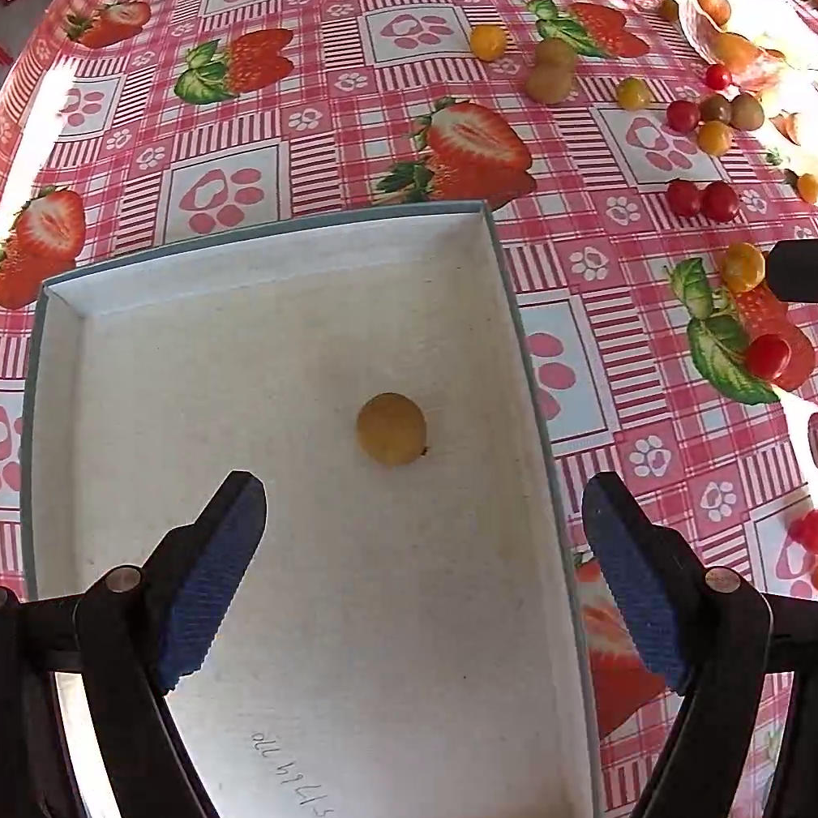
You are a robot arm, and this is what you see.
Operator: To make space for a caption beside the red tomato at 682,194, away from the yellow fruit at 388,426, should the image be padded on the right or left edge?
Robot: right
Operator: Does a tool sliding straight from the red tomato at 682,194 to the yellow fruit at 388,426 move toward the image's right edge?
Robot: no
